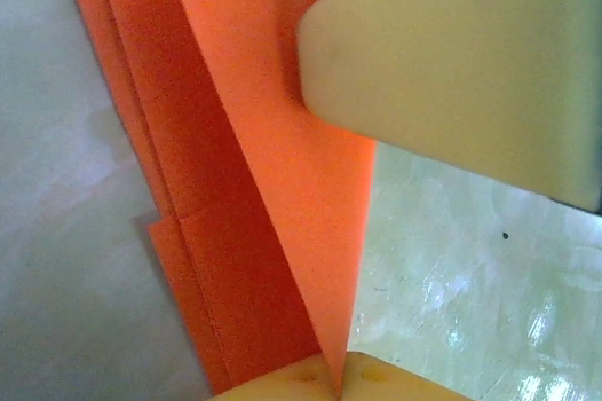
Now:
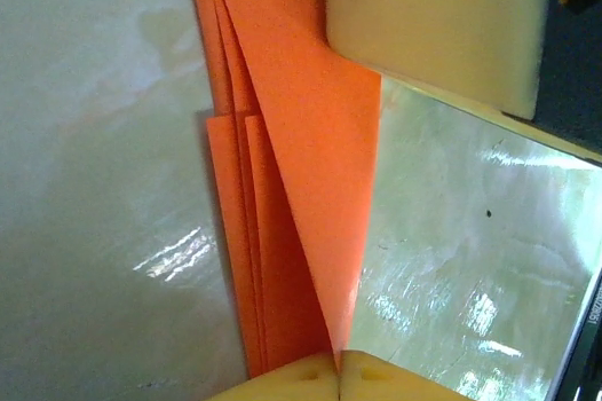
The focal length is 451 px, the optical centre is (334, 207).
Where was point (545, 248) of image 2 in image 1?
[583, 259]
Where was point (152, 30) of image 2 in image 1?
[103, 131]
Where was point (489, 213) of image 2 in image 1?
[505, 235]
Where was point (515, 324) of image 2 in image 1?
[557, 345]
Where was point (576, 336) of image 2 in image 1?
out of view
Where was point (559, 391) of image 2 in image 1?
out of view
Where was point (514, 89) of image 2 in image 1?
moved
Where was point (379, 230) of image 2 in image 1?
[373, 274]
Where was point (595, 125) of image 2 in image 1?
moved
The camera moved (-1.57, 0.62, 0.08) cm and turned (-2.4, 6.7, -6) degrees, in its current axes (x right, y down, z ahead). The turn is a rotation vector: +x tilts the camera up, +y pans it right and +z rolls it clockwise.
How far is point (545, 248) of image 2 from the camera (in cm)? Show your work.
Same point in image 1: (583, 259)
Lens distortion: small
With the camera's turn undone = (583, 259) rotated by (2.4, -6.7, 6) degrees = (512, 259)
Parallax in x = 512 - 545 = -33 px
Pixels from centre = 512 - 334 = 178 px
Depth = (focal length × move right - pixels from centre × move ahead) / parallax = (451 × (-1.57) - 178 × 0.08) / (-33) = (-708.07 - 14.24) / (-33) = -722.31 / (-33) = 21.9 cm
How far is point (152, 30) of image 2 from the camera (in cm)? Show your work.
Same point in image 1: (103, 131)
Lens distortion: small
With the camera's turn undone = (103, 131) rotated by (2.4, -6.7, 6) degrees = (41, 77)
Parallax in x = 41 - 152 = -111 px
Pixels from centre = 41 - 334 = -293 px
Depth = (focal length × move right - pixels from centre × move ahead) / parallax = (451 × (-1.57) - (-293) × 0.08) / (-111) = (-708.07 - (-23.44)) / (-111) = -684.63 / (-111) = 6.2 cm
